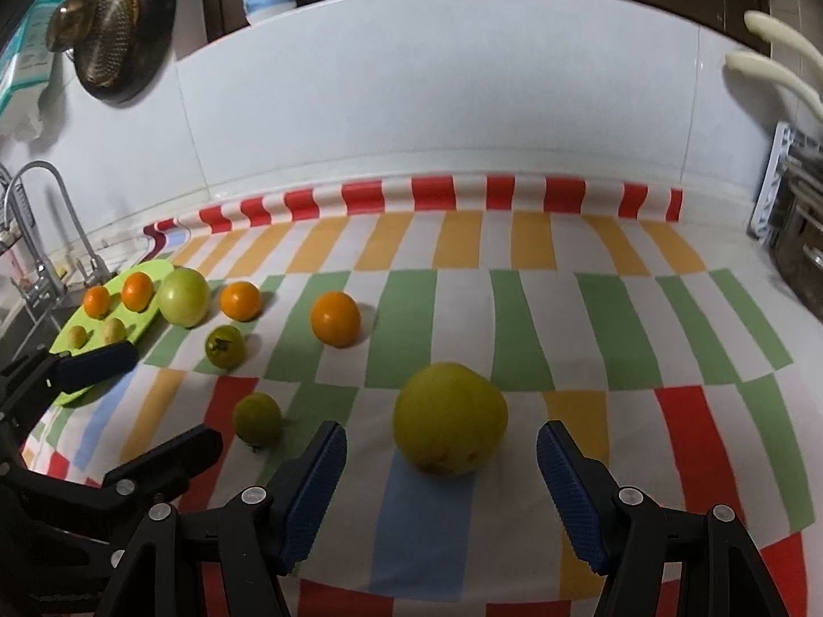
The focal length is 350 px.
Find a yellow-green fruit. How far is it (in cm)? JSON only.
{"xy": [451, 417], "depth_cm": 13.0}
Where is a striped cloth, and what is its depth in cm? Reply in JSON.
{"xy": [611, 322], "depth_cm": 21.9}
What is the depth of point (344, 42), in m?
0.246
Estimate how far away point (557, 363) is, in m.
0.198
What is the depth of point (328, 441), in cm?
10.1
